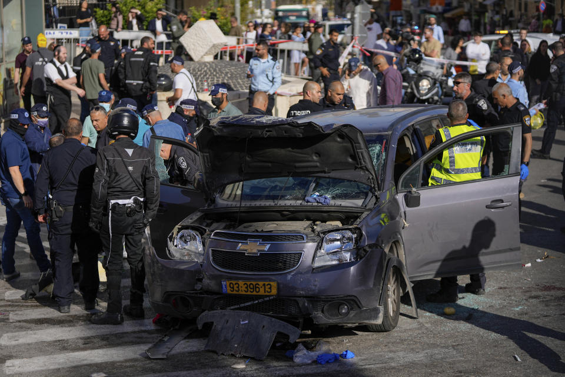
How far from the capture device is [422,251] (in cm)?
723

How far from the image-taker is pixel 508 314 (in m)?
7.17

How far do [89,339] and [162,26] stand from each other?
1900 centimetres

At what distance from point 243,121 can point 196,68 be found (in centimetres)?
1401

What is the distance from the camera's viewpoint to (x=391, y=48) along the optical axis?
80.1ft

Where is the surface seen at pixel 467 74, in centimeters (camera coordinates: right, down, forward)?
(261, -161, 1082)

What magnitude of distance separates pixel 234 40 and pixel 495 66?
12242 millimetres

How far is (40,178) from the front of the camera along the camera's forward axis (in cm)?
746

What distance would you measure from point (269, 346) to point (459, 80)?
5.82 meters

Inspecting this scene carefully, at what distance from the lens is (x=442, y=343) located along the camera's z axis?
6.41 meters

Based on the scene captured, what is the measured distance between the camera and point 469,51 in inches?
938

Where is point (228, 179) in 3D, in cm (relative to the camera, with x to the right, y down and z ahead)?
(-51, -9, 721)

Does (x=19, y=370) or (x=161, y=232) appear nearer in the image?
(x=19, y=370)

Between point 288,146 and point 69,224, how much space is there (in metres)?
2.30

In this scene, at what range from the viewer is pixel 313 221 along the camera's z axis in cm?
662

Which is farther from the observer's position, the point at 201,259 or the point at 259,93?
the point at 259,93

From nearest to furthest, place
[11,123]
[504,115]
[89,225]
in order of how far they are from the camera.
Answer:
1. [89,225]
2. [11,123]
3. [504,115]

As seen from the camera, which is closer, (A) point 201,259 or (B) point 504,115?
(A) point 201,259

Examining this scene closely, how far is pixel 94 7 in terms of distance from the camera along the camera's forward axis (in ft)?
95.5

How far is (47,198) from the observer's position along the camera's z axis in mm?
7504

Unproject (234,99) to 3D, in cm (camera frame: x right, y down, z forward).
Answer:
(-110, -203, 1758)

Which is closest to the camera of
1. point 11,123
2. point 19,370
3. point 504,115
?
point 19,370

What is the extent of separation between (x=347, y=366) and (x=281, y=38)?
23.1 m
